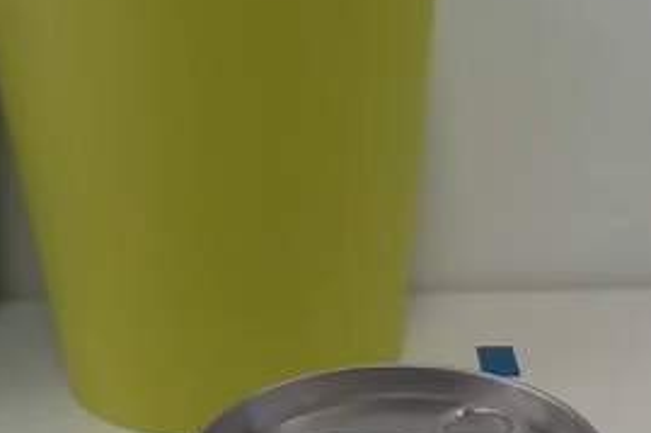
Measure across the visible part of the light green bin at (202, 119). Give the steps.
Real span ≈ 17.0 cm
Opposite edges: (5, 117), (422, 151)
Span in the image = sqrt((422 - 5)^2 + (151 - 117)^2) = 418 px
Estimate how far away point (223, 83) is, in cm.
33.8
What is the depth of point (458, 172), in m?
0.552
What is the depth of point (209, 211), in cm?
35.8
